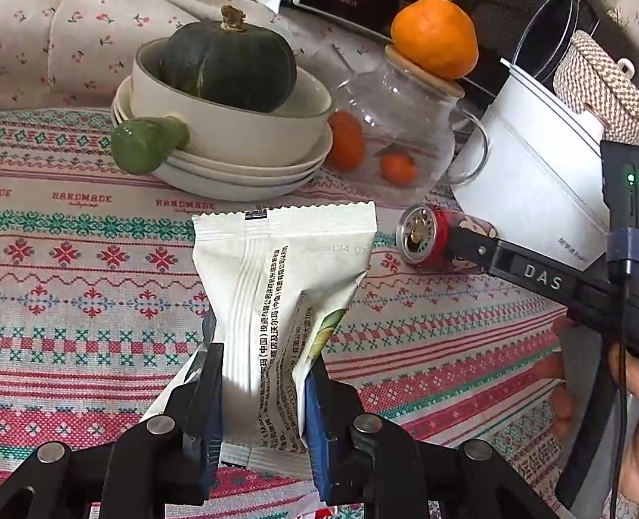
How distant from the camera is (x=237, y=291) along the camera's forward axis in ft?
0.326

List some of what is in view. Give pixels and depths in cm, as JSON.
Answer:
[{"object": "crumpled white foil snack wrapper", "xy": [277, 277], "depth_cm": 10.0}]

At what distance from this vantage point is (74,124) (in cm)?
23.5

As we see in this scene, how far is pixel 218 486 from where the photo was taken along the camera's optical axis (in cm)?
13.2

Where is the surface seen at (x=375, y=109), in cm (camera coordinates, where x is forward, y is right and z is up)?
(30.3, 5.3, 13.1)

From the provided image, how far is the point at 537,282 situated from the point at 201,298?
191mm

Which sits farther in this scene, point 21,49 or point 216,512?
point 21,49

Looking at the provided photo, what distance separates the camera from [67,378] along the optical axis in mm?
129

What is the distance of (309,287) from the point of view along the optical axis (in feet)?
0.326

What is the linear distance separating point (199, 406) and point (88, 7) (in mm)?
362

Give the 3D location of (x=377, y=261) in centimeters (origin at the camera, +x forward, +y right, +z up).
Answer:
(28.4, 4.5, -0.1)

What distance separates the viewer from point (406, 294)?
0.898 ft

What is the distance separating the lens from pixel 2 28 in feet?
0.622

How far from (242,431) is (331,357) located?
117 mm

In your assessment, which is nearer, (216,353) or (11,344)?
(216,353)

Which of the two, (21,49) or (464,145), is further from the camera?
(464,145)

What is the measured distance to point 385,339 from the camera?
0.236 metres

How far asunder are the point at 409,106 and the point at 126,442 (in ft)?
1.054
